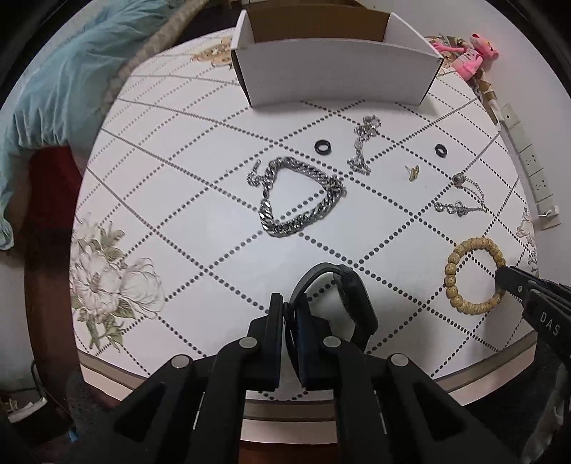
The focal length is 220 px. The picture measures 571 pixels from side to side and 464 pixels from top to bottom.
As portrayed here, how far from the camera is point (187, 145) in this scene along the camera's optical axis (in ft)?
0.599

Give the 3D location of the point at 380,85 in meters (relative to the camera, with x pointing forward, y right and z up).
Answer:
(0.162, 0.092, 0.155)

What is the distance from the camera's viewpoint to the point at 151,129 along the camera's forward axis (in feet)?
0.638

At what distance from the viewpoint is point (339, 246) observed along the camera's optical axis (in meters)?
0.153

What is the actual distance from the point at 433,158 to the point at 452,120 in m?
0.085

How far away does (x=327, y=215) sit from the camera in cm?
15.8

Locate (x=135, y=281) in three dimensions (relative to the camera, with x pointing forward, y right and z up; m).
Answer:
(0.159, -0.136, -0.035)

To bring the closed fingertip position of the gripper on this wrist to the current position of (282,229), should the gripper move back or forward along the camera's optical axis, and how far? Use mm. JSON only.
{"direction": "forward", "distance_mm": 28}

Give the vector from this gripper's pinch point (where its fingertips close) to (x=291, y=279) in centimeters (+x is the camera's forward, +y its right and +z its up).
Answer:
(2.1, 0.3, 0.9)

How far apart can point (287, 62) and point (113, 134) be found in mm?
249

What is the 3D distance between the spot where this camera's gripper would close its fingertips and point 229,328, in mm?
53

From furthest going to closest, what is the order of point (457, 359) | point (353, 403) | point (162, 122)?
1. point (162, 122)
2. point (457, 359)
3. point (353, 403)

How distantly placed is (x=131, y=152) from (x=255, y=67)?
0.166 metres

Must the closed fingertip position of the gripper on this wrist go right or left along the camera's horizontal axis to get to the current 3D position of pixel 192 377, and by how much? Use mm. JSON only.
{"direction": "left", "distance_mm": 32}

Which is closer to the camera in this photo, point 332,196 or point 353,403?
point 353,403

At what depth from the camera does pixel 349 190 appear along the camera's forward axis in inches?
6.34

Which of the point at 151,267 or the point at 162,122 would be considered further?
the point at 162,122

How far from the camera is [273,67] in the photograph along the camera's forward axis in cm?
14.5

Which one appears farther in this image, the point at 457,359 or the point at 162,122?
the point at 162,122

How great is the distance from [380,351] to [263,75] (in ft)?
0.807

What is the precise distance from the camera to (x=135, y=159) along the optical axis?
0.614ft

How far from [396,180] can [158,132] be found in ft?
0.804

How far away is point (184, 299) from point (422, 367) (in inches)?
7.75

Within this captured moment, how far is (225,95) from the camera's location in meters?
0.194

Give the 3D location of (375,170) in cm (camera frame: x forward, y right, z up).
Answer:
(16.3, 7.3, 6.0)

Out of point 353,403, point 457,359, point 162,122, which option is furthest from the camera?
point 162,122

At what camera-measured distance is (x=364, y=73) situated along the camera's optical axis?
0.149 m
